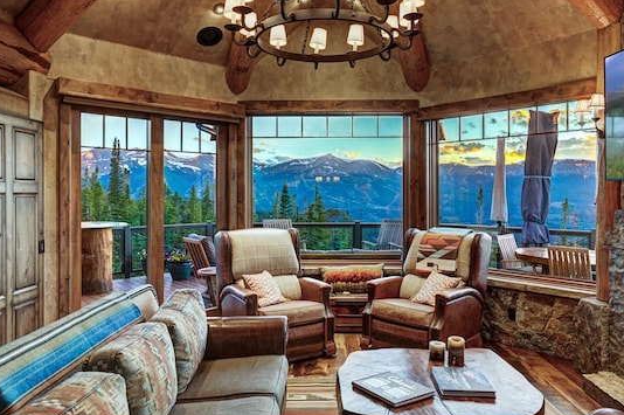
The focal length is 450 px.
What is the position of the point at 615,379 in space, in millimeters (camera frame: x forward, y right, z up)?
(3027, 2100, -1189)

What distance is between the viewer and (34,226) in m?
3.74

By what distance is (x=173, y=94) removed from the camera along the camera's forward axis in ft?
15.6

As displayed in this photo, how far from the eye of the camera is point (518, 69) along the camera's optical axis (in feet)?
14.4

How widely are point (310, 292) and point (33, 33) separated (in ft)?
10.0

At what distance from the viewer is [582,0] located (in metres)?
3.24

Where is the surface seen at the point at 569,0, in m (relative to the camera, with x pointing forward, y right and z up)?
(3.30, 1.94, 1.55)

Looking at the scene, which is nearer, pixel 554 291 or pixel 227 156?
pixel 554 291

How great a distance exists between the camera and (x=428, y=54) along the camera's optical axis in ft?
16.3

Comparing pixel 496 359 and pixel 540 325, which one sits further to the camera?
pixel 540 325

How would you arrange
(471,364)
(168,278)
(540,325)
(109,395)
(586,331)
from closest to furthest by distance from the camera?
(109,395)
(471,364)
(586,331)
(540,325)
(168,278)

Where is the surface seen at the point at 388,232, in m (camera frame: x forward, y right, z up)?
(5.61, 0.97, -0.31)

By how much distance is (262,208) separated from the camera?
574 cm

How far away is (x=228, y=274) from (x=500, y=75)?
337 cm

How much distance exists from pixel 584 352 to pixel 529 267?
1.89 metres

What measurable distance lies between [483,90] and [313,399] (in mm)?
3515

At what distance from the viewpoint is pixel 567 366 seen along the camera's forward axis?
12.1ft

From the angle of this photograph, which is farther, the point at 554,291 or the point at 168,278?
the point at 168,278

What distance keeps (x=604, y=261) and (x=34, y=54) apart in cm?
468

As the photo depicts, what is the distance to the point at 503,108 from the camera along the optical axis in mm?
4492

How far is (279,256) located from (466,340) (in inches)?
73.4

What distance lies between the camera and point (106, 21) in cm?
418

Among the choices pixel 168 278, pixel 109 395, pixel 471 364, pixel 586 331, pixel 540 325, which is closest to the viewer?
pixel 109 395
